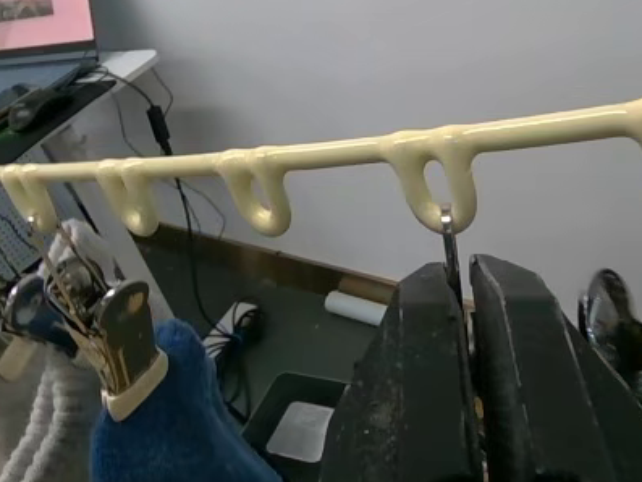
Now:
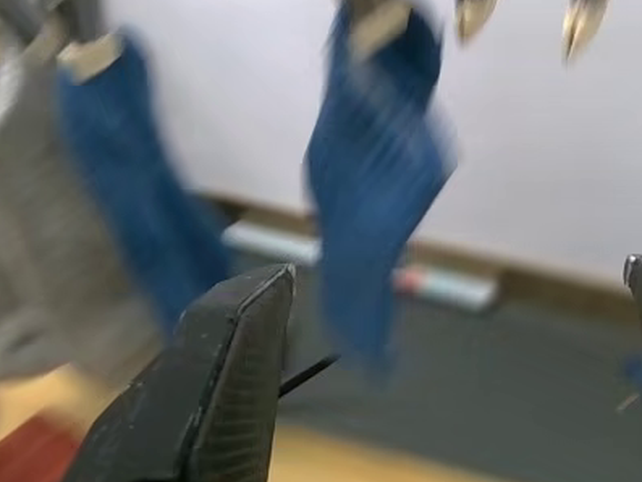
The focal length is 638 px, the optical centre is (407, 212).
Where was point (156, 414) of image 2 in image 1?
on the gripper
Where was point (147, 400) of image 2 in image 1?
on the gripper
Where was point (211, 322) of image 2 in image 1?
on the gripper
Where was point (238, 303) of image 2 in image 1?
on the gripper
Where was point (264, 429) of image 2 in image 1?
on the gripper
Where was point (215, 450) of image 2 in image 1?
on the gripper
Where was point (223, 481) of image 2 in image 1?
on the gripper
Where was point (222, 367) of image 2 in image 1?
on the gripper
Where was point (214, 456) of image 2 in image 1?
on the gripper
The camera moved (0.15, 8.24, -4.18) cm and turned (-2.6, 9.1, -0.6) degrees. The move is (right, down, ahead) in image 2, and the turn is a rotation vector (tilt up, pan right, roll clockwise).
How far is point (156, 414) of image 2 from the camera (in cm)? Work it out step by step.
Match in image 1: it moves with the camera, so can't triangulate
Estimated depth ≈ 6.3 cm
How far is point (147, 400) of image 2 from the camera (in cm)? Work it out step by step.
Match in image 1: it moves with the camera, so can't triangulate
Estimated depth ≈ 6.5 cm
